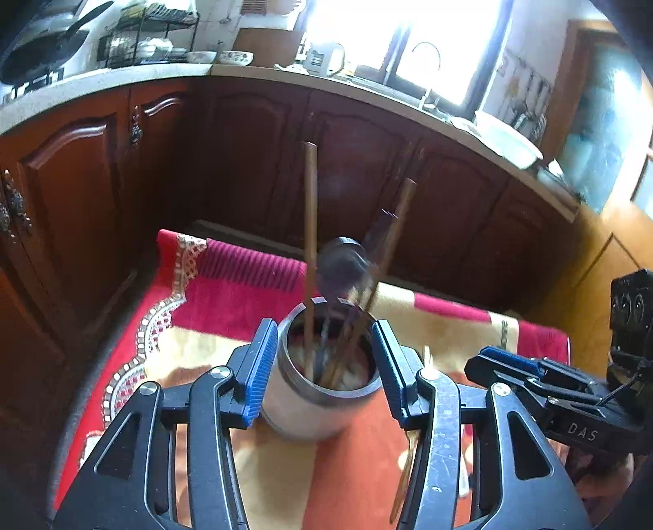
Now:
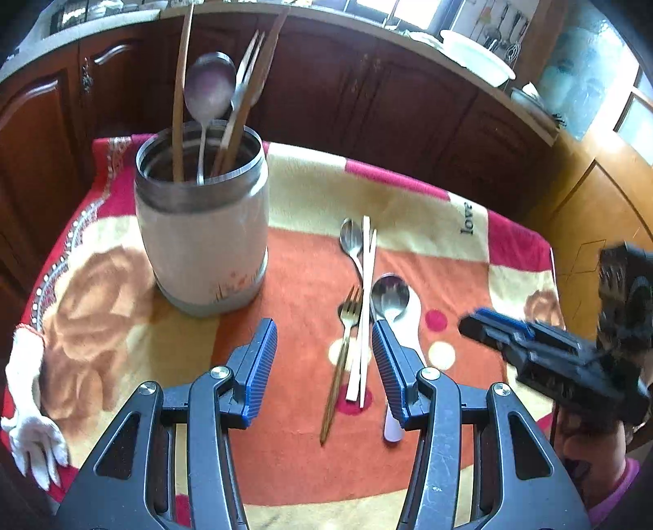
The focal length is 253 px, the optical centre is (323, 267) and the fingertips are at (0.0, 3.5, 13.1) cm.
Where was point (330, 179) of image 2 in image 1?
[400, 312]
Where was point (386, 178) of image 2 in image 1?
[446, 310]
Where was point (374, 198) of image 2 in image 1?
[434, 329]
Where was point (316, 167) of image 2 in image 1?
[390, 302]
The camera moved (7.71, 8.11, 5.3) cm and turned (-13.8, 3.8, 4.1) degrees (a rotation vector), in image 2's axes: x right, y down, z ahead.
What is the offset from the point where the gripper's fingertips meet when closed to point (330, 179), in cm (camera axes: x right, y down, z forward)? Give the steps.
Match in image 1: (400, 312)
Lens distortion: too large to triangulate
Depth by eye ≈ 28.5 cm
Right of the camera ≈ 0.8 cm
Down from the camera ≈ -10.4 cm
Offset = (right, down, depth) - fingertips = (0.8, -10.4, 28.5) - (0.0, 3.5, 13.1) = (0.8, -13.9, 15.4) cm
Would the fingertips close on that exact spot? no
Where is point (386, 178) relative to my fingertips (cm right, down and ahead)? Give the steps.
Match in image 1: (446, 310)
Lens distortion: too large to triangulate
Depth by eye ≈ 30.1 cm
Right of the camera ≈ 8.0 cm
Down from the camera ≈ -11.3 cm
Offset = (right, down, depth) - fingertips = (8.0, -11.3, 30.1) - (0.0, 3.5, 13.1) = (8.0, -14.8, 17.0) cm
Would the fingertips close on that exact spot? no
